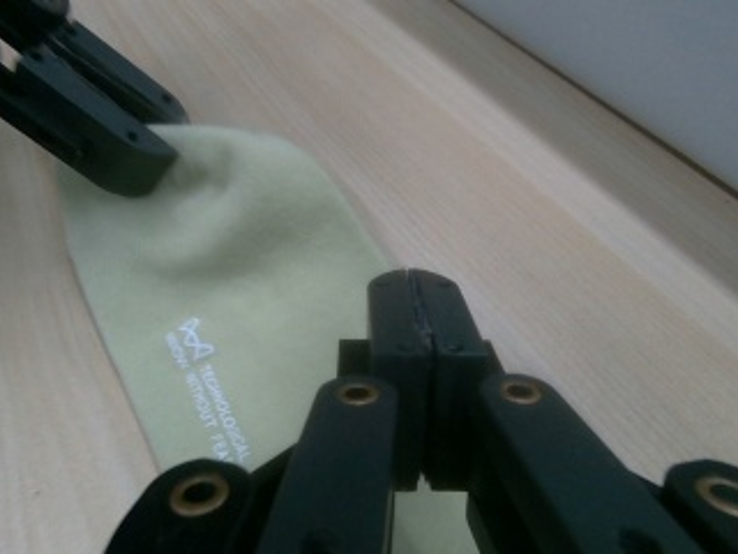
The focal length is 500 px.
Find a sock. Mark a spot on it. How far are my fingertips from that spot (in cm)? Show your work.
Where the fingertips would meet: pixel (400, 306), depth ≈ 11.2 cm
Sock: pixel (220, 278), depth ≈ 15.6 cm
Ahead = object depth - fingertip depth = 15.6 - 11.2 = 4.4 cm
Right of the fingertips ≈ -5.3 cm
Down from the fingertips ≈ -0.6 cm
Total distance = sqrt(ahead^2 + right^2 + down^2) = sqrt(4.4^2 + (-5.3)^2 + (-0.6)^2) = 6.9 cm
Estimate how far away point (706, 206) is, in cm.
16.4
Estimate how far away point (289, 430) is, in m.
0.12
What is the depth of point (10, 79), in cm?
12.1
